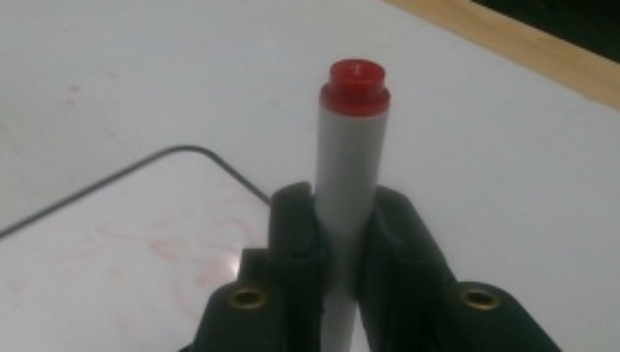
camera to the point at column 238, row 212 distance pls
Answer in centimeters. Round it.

Approximately 21 centimeters.

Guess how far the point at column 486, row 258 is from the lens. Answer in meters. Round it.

Approximately 0.20 meters.

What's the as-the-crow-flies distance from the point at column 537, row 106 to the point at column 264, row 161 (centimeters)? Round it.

Approximately 17 centimeters.

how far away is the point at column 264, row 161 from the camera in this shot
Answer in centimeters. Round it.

Approximately 24 centimeters.

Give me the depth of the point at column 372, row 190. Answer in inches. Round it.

Approximately 3 inches.

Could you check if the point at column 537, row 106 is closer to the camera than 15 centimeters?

Nope.

